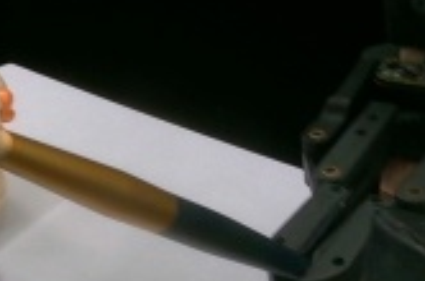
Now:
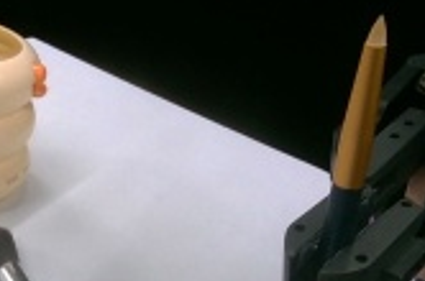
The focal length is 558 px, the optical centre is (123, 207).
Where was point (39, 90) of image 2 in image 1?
[7, 115]
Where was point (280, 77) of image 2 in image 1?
[266, 82]
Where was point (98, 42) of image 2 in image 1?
[84, 62]
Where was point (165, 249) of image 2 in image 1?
[147, 263]
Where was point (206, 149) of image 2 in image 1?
[187, 160]
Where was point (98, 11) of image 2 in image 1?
[82, 32]
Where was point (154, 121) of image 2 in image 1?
[135, 136]
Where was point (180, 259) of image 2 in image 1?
[163, 272]
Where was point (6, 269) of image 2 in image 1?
out of view
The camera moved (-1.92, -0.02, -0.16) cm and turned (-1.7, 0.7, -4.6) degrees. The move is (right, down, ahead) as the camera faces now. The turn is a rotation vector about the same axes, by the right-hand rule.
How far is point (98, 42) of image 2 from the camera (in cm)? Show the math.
Match in image 1: (84, 62)
Lens distortion: small
With the camera's turn undone = (84, 62) rotated by (1.7, -0.7, 4.6) degrees = (89, 41)
Parallax in x = 89 - 98 = -9 px, too small to triangulate
Estimated depth ≈ 122.6 cm
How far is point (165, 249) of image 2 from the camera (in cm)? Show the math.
Match in image 1: (147, 263)
Lens distortion: small
With the camera's turn undone = (147, 263) rotated by (1.7, -0.7, 4.6) degrees = (136, 248)
Parallax in x = 136 - 165 = -29 px
Pixels from centre = 136 - 123 = 13 px
Depth = (focal length * move right - pixels from centre * move ahead) / parallax = (558 * (-1.92) - 13 * (-0.16)) / (-29) = (-1071.36 - (-2.08)) / (-29) = -1069.28 / (-29) = 36.9 cm
